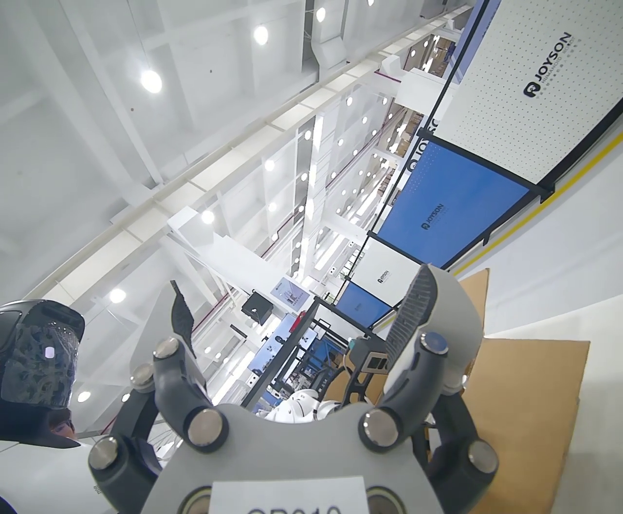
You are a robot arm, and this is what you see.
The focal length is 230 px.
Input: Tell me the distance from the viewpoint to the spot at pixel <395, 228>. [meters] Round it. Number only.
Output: 3.1
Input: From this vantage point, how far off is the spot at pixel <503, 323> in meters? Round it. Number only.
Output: 1.5
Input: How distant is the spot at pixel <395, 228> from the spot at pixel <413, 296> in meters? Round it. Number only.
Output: 3.3
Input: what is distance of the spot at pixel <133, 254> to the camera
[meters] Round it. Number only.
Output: 3.7
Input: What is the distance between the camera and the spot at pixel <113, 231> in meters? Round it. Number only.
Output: 3.8
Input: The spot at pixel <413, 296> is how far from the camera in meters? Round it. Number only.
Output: 0.1
